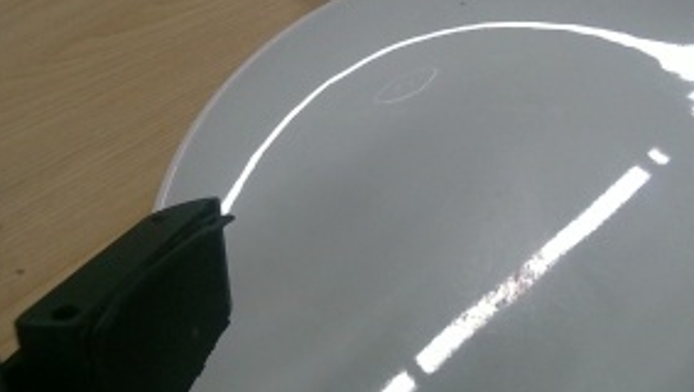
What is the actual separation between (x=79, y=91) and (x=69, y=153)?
3.2 centimetres

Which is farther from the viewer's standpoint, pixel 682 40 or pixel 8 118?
pixel 8 118

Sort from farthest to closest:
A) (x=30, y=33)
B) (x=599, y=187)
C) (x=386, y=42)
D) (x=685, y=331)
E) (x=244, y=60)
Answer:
(x=30, y=33), (x=244, y=60), (x=386, y=42), (x=599, y=187), (x=685, y=331)

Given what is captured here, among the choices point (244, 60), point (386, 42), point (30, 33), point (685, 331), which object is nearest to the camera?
point (685, 331)

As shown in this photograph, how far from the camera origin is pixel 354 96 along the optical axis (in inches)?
7.19

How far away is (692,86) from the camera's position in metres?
0.16

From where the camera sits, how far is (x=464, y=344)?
134 mm

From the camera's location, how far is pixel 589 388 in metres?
0.12

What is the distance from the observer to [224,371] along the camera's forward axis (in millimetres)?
131

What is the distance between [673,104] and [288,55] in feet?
0.42

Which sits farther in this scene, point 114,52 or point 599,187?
point 114,52

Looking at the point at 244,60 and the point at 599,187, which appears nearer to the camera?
the point at 599,187

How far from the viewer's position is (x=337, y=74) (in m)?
0.18

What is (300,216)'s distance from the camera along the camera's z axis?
159mm

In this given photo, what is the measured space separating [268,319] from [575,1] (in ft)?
0.48

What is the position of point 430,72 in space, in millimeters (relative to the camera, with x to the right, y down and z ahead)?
(29, -43, 184)

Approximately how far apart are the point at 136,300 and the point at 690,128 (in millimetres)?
160

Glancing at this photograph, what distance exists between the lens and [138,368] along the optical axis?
7.0 cm

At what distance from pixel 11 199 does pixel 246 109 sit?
0.305ft

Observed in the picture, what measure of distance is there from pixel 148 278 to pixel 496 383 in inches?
3.55

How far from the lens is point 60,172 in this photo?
202mm

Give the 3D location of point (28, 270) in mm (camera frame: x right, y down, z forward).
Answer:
(-100, 24, 180)

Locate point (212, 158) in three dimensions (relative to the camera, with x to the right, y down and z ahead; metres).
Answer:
(-0.039, -0.011, 0.163)
